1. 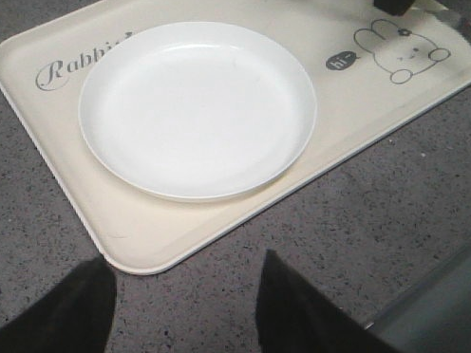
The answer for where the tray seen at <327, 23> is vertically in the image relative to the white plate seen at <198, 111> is up.
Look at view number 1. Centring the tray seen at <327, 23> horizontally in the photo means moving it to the left.
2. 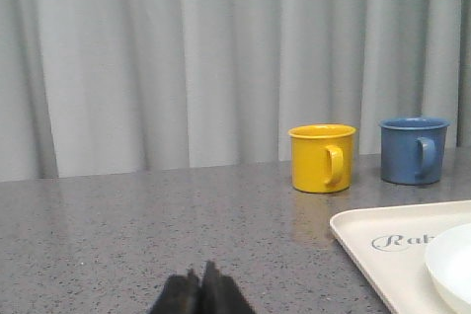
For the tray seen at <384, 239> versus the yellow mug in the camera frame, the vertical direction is down.
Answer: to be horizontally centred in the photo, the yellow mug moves left.
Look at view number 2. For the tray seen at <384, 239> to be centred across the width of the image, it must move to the left.
